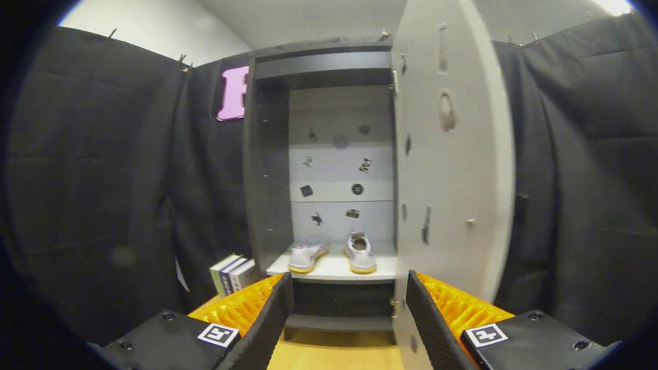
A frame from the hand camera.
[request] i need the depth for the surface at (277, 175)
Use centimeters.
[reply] ~72.0cm.
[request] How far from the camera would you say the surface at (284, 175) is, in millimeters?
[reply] ~774mm.
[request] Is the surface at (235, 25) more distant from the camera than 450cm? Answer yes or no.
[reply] No.
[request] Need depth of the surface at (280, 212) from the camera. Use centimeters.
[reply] ~72.5cm.
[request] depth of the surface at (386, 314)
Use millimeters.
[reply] ~574mm.
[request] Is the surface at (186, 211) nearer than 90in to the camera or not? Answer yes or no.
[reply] Yes.
